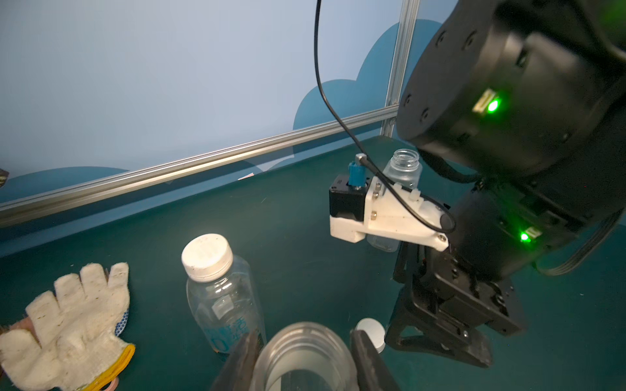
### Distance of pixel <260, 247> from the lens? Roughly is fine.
395 millimeters

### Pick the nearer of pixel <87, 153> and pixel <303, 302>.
pixel <303, 302>

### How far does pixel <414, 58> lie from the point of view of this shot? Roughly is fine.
672 millimeters

